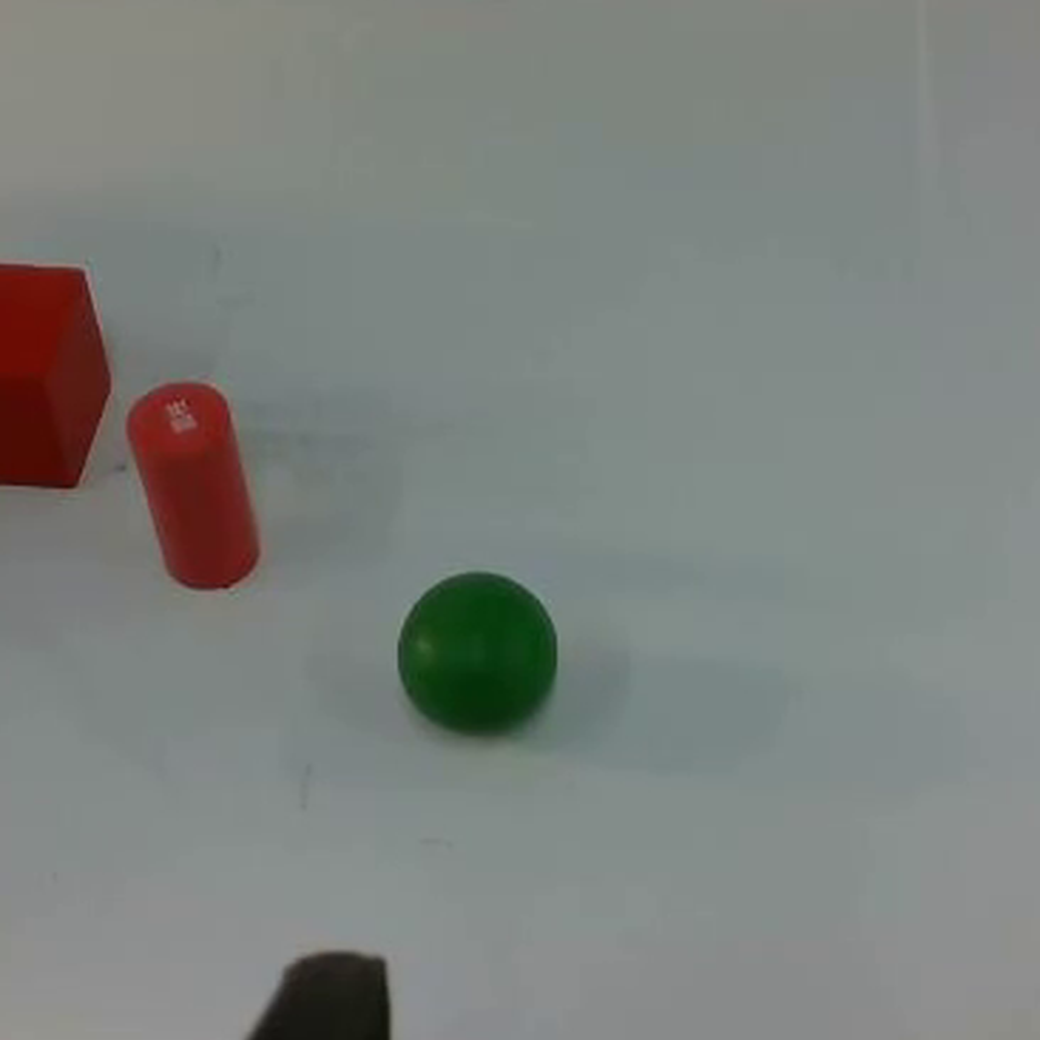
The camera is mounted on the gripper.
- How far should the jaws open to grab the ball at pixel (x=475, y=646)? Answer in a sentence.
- I'd say 4.1 cm.
